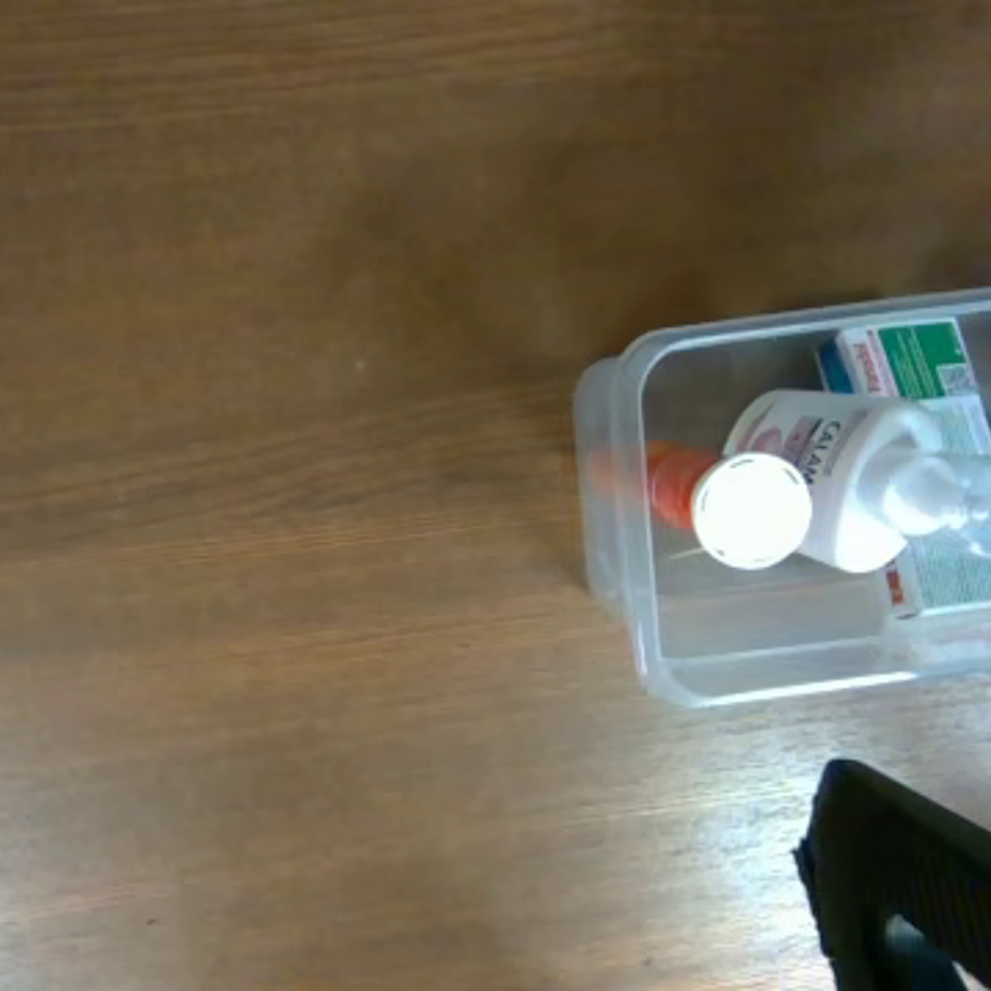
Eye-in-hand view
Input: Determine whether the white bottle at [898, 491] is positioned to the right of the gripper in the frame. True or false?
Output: true
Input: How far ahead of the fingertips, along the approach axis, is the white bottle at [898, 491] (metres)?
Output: 0.18 m
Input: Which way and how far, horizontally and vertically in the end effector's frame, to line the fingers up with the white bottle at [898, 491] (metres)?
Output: right 0.16 m, then down 0.05 m
